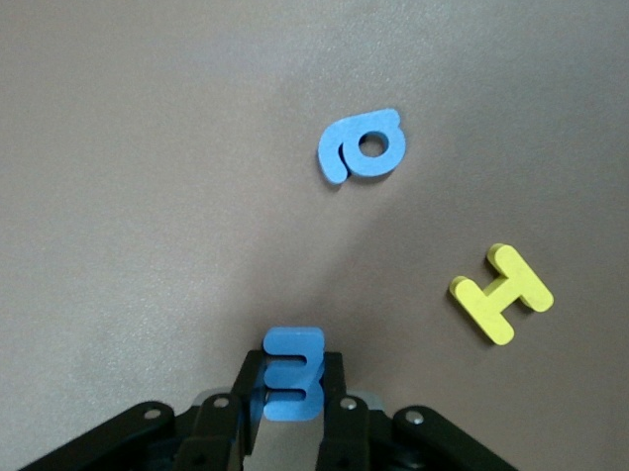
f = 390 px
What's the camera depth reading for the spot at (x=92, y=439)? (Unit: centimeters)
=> 10.3 cm.
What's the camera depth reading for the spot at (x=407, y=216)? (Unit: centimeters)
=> 15.4 cm.
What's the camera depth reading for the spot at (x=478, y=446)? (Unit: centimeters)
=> 9.7 cm.
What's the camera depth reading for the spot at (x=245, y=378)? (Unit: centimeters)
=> 13.8 cm.
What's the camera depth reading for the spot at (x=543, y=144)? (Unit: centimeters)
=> 15.3 cm.
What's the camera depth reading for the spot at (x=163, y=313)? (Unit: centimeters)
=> 15.6 cm.
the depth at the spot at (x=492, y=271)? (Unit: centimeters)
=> 15.6 cm.
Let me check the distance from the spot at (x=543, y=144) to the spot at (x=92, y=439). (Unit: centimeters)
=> 18.5 cm.
